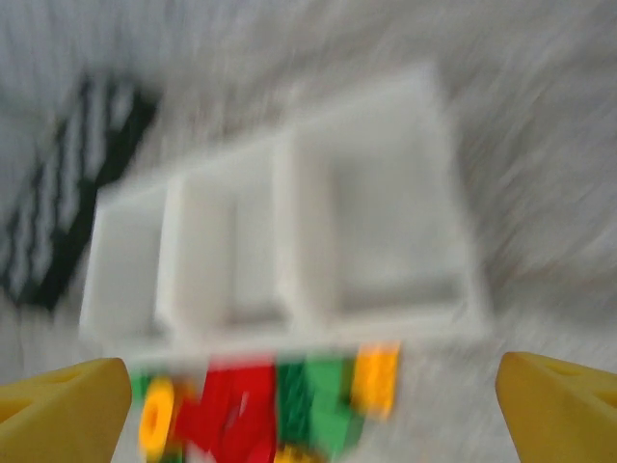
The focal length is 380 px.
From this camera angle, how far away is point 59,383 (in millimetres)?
76

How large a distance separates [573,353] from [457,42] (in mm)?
270

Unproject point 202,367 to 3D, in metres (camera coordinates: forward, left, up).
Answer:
(0.376, 0.107, -0.135)

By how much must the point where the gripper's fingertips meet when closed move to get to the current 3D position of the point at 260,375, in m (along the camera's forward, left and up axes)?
(0.213, 0.041, -0.082)

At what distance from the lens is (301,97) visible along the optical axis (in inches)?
16.26

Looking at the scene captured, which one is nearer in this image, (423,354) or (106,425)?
(106,425)

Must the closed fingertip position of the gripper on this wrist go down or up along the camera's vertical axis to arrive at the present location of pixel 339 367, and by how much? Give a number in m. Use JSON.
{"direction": "down", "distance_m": 0.064}

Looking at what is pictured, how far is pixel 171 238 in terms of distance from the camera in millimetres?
333

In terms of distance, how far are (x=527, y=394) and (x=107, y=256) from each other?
41.7cm

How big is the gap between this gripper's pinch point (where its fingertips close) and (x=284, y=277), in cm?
17.0

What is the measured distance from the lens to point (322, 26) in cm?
42.9

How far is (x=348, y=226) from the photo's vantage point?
33.7 centimetres

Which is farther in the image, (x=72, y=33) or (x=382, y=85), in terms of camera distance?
(x=72, y=33)

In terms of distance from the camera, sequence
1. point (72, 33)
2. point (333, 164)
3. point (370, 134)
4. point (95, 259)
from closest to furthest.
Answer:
point (370, 134) → point (333, 164) → point (95, 259) → point (72, 33)

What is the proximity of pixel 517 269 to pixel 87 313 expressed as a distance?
1.259 ft

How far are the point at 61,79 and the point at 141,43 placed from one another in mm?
192

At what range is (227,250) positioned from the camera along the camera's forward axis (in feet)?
1.275

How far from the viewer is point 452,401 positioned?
26.1 cm

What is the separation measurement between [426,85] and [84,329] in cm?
37.6

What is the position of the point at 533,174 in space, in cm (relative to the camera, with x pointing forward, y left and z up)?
(27.6, -16.6, 4.3)

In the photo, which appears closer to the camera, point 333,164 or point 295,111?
point 333,164

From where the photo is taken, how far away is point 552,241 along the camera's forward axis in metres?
0.259

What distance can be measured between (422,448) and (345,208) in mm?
197

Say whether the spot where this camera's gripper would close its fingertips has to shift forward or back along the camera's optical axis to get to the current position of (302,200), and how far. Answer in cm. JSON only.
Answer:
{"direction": "forward", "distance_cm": 19.9}

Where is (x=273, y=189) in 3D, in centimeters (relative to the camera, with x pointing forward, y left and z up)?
(29.1, 2.8, 3.3)

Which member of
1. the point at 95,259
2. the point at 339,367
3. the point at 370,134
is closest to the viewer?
the point at 339,367

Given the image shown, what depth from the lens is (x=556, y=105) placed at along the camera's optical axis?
282mm
